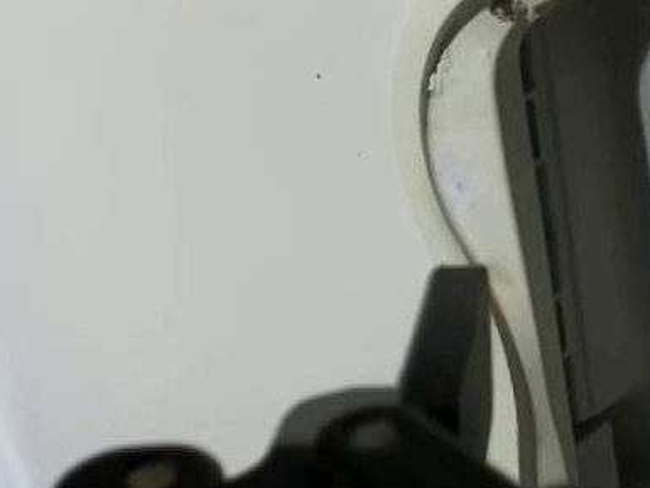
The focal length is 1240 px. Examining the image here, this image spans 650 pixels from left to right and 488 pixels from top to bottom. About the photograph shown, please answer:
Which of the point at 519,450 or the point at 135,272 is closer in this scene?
the point at 519,450

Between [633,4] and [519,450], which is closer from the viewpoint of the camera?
[633,4]

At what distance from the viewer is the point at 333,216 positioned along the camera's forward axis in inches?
18.79

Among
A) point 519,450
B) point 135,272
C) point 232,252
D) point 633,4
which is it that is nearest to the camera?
point 633,4

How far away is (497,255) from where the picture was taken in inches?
16.65

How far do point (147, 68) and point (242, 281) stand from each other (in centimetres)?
9.4

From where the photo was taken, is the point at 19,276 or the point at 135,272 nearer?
the point at 135,272

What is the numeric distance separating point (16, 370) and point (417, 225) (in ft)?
1.013

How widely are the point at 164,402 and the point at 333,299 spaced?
0.140 meters

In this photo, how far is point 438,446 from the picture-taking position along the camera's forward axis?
0.380ft

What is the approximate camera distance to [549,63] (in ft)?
1.357

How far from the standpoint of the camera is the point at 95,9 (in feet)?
1.676

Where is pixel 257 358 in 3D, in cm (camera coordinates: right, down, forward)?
(-2.6, 4.8, 54.8)

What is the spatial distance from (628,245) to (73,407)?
32.1cm

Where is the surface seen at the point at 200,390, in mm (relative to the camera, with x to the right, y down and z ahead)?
(-53, 65, 585)

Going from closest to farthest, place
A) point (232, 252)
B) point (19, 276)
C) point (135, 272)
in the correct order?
point (232, 252) → point (135, 272) → point (19, 276)

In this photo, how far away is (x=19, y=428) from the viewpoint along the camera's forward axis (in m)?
0.695

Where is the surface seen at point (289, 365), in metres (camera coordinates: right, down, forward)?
(-0.013, 0.050, 0.536)

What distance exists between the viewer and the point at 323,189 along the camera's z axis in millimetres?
473

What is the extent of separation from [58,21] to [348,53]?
0.149 metres

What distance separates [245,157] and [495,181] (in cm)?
11.9

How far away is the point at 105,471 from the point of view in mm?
115

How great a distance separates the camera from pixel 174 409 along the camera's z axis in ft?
1.986
